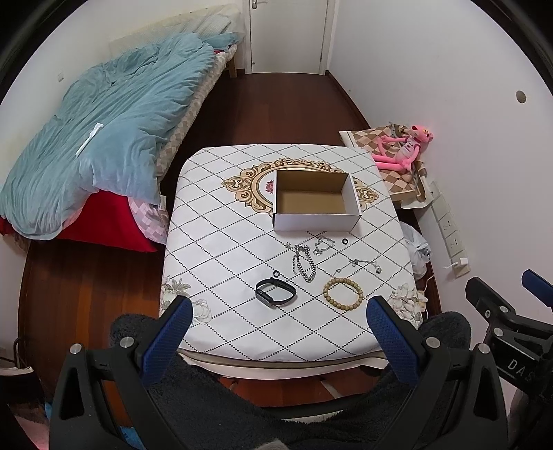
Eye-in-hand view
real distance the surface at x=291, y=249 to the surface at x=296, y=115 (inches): 55.3
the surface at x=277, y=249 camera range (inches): 17.7
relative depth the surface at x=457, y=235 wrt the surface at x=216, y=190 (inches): 4.7
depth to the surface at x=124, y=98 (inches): 25.5
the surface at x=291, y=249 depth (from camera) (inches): 17.7
